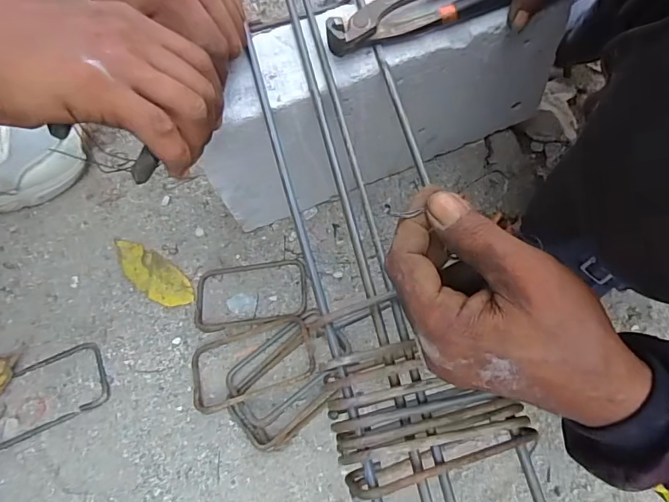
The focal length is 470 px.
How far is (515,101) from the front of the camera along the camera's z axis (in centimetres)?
51.8

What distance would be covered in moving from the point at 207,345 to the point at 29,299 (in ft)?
0.705

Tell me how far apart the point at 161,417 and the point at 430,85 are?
1.330 ft

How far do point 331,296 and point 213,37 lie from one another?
281 mm

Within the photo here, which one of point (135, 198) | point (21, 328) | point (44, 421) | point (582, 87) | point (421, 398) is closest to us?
point (421, 398)

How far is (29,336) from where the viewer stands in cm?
51.5

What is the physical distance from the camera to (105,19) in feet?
0.826

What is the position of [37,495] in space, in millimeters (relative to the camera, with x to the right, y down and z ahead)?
(-269, 223, 444)

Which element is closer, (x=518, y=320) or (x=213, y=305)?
(x=518, y=320)

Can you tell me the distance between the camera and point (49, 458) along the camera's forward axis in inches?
17.95

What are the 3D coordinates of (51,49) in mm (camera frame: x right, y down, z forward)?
(-136, -97, 234)

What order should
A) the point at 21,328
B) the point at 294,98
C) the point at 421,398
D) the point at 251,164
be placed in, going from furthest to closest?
the point at 21,328, the point at 251,164, the point at 294,98, the point at 421,398

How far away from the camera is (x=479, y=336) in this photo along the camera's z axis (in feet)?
0.652

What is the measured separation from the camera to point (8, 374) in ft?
1.597

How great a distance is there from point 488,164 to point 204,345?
39.1cm

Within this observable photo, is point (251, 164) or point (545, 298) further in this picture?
point (251, 164)

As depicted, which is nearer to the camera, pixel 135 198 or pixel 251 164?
pixel 251 164

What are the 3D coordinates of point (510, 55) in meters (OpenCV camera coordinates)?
(0.165, -0.183, 0.427)

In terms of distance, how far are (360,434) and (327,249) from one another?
0.284m

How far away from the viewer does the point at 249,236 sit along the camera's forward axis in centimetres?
54.4

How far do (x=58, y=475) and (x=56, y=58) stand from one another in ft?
1.279

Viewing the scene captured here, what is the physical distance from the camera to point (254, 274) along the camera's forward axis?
52.5 cm

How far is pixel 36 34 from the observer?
0.772 feet
